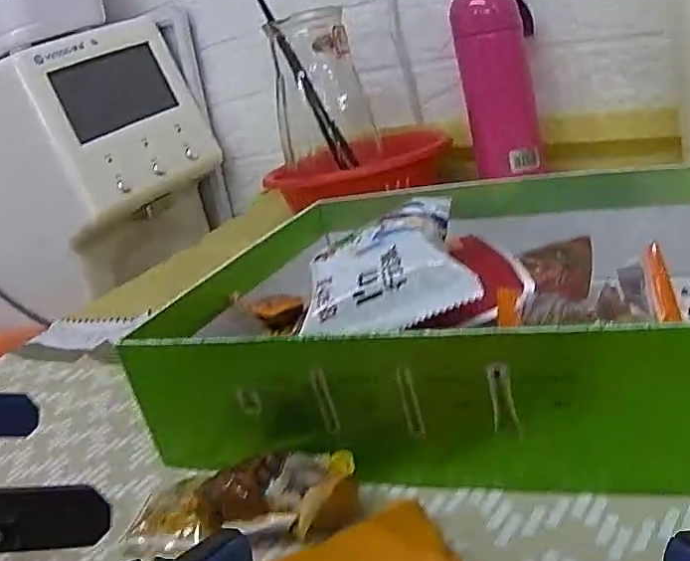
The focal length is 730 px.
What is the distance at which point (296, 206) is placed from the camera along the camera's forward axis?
70.0 cm

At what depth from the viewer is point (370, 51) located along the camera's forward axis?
2.581 feet

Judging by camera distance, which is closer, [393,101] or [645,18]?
[645,18]

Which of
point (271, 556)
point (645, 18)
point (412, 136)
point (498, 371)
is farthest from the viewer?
point (412, 136)

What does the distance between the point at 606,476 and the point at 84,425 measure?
31.7cm

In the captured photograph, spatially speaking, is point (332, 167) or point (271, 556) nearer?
point (271, 556)

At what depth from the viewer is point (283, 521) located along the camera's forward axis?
265mm

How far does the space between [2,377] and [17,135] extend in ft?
1.11

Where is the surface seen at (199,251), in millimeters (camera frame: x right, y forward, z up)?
(-155, 777, 32)

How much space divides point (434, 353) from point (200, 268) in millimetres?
495

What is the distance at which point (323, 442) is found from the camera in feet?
0.98

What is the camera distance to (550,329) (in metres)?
0.23

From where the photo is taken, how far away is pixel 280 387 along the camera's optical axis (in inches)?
11.70

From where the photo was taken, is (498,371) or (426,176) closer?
(498,371)

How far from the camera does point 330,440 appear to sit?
0.30 metres

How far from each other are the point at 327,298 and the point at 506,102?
15.68 inches

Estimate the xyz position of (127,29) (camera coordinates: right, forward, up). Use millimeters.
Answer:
(-277, 863, 313)

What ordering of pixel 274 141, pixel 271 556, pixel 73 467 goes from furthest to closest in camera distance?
pixel 274 141, pixel 73 467, pixel 271 556

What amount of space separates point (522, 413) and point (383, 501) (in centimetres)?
7.1

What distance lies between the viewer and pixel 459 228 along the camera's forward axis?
0.46 meters

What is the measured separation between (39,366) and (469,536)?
1.416ft

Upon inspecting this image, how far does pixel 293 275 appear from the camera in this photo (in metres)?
0.47

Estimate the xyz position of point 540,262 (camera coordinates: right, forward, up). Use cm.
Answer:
(10.1, 37.8, 1.0)
